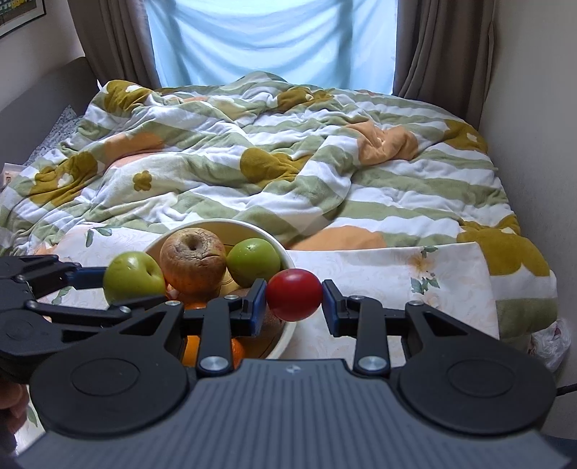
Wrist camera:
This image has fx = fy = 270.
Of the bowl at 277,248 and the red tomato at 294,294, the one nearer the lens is the red tomato.
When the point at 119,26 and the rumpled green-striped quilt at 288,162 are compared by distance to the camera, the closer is the rumpled green-striped quilt at 288,162.
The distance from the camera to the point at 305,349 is 0.236 m.
